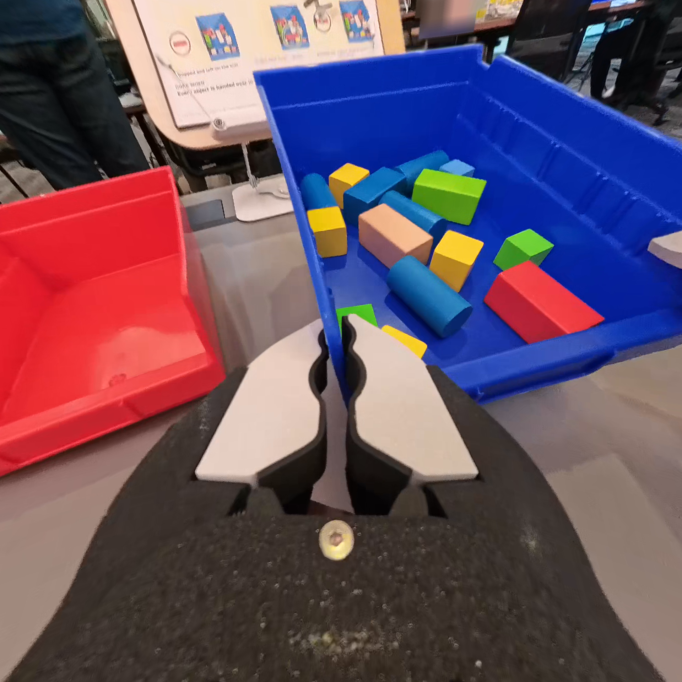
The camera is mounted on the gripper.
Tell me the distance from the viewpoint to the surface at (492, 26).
190.4 centimeters
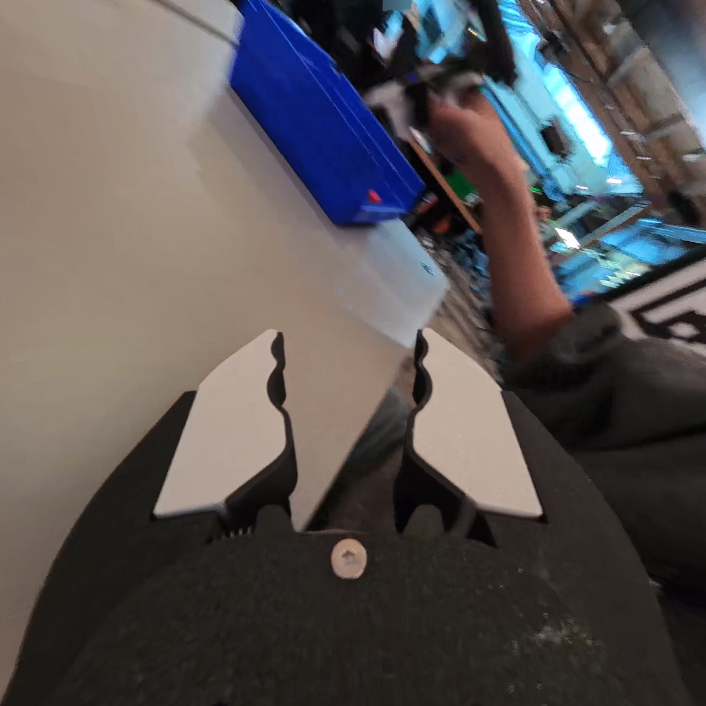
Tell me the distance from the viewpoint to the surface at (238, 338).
22.9 centimeters
